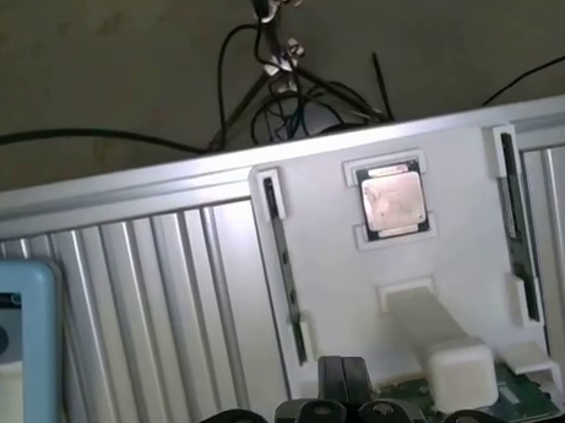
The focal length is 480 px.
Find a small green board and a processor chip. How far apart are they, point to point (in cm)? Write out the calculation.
Small green board: at (523, 405), depth ≈ 30.2 cm
Processor chip: at (394, 198), depth ≈ 34.2 cm
Gap in the image plane ≈ 15.1 cm
Depth gap = 34.2 − 30.2 = 4.0 cm
Distance = √(gap in the image plane² + depth gap²) = √(15.1² + 4.0²) = 15.6 cm
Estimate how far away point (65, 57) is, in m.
1.201
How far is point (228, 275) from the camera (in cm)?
36.9
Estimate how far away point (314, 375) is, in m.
0.365
